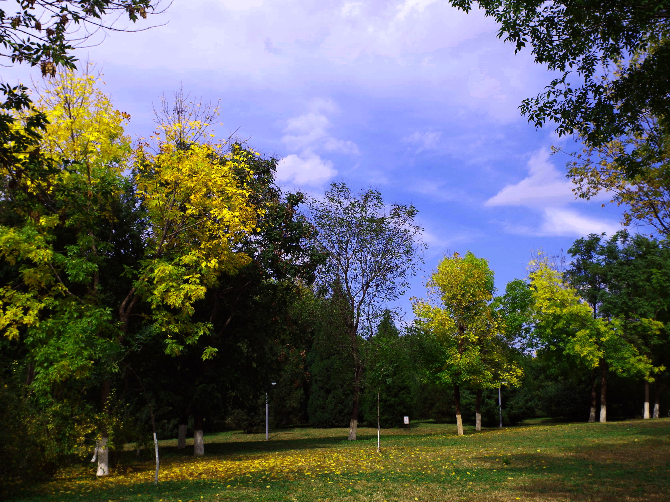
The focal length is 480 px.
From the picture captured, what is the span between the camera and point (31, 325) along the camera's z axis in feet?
45.3

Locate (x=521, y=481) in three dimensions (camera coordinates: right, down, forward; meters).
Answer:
(3.89, 4.80, 9.90)

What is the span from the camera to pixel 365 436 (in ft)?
98.9

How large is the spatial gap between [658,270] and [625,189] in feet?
59.1

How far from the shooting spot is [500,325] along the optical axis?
30782 millimetres

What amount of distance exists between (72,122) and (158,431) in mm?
29377

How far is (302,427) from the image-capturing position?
49.3m

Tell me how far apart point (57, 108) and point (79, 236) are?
3.89 metres

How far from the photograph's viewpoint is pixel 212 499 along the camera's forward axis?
891 centimetres

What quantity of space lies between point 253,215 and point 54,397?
889cm

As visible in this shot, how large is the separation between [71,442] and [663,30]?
1647 centimetres

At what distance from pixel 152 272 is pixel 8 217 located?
229 inches

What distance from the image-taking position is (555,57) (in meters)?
8.93

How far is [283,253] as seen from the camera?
860 inches

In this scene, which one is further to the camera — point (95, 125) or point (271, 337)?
point (271, 337)

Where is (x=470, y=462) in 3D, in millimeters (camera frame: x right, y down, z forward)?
(3833, 5995, 13500)

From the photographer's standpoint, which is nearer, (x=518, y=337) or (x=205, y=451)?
(x=205, y=451)

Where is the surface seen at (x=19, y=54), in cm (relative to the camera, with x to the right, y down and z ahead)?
(-462, -288, 705)

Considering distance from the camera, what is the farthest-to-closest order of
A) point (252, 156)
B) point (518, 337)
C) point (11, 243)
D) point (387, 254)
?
point (518, 337) → point (387, 254) → point (252, 156) → point (11, 243)

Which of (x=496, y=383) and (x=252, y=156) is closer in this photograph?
(x=252, y=156)

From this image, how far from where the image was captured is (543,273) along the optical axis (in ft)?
115

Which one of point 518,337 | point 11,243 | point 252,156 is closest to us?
point 11,243

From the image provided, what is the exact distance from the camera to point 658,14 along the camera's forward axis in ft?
25.0
